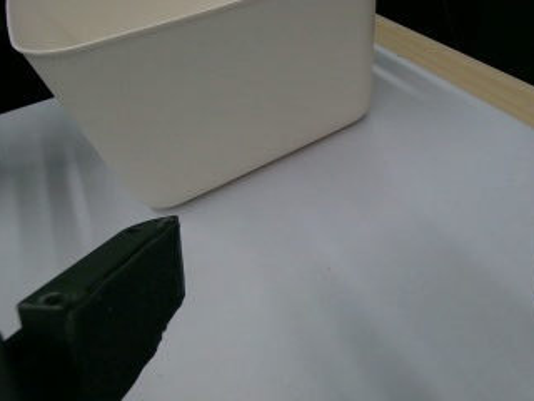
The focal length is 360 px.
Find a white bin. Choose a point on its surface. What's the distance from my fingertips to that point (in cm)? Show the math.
Where the fingertips would meet: pixel (351, 221), depth ≈ 11.2 cm
White bin: pixel (199, 86), depth ≈ 24.6 cm
Forward = object depth − fingertip depth = 24.6 − 11.2 = 13.4 cm
Right of the fingertips ≈ -9.3 cm
Down from the fingertips ≈ -8.4 cm
Distance = √(forward² + right² + down²) = √(13.4² + (-9.3)² + (-8.4)²) = 18.3 cm
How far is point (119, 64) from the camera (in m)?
0.211
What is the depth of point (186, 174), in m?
0.289
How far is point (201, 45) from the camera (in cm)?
22.9
